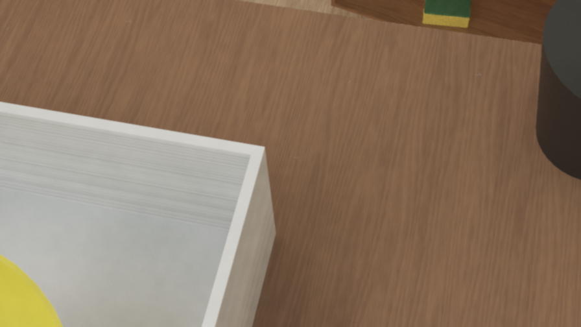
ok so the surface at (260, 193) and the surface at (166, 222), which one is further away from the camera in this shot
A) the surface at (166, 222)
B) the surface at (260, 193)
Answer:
A) the surface at (166, 222)
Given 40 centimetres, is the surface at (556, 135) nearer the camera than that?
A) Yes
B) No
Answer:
B) No
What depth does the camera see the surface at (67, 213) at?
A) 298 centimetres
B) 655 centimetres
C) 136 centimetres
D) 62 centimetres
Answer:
D) 62 centimetres
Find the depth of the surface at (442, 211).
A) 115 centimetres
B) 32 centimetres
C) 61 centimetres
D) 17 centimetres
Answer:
C) 61 centimetres
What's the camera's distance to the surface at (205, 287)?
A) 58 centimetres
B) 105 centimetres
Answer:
A) 58 centimetres
